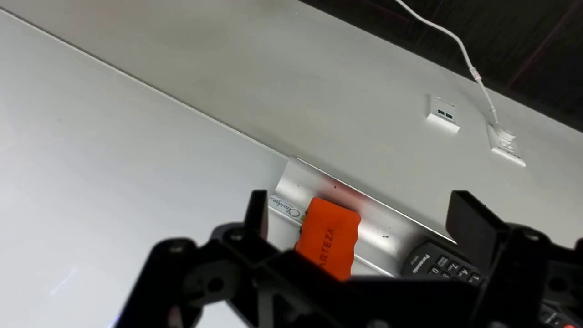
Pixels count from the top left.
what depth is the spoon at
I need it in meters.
spoon not visible
Find the tray. Give the pixel, then the depth in meters.
(378, 232), 0.360 m
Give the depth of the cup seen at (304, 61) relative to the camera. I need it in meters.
cup not visible
How far from the camera would you say point (411, 142) is, in meters?
0.623 m
Assess if the board eraser is at a larger distance from the camera than point (262, 141).
no
